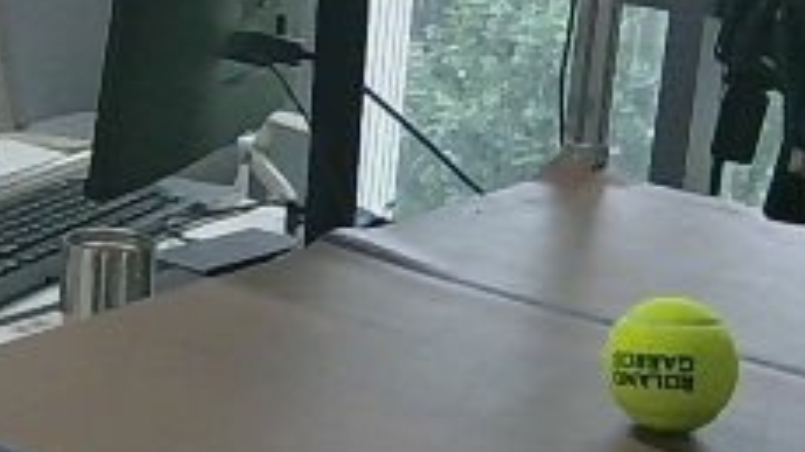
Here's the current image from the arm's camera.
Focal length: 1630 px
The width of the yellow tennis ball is 6.4 cm.
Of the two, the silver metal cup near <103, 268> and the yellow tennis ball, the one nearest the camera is the yellow tennis ball.
